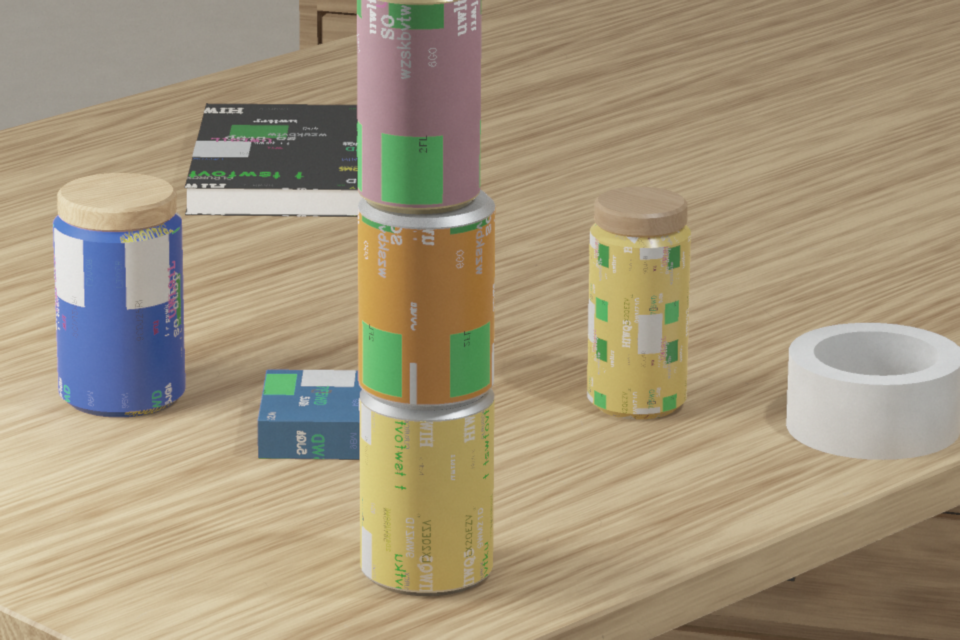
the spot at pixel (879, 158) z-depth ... 9.8 feet
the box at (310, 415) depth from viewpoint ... 8.0 feet
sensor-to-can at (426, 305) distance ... 7.2 feet
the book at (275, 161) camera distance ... 9.5 feet
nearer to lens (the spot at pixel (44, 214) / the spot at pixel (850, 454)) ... the spot at pixel (850, 454)
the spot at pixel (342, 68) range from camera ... 10.4 feet
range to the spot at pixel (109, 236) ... 8.0 feet
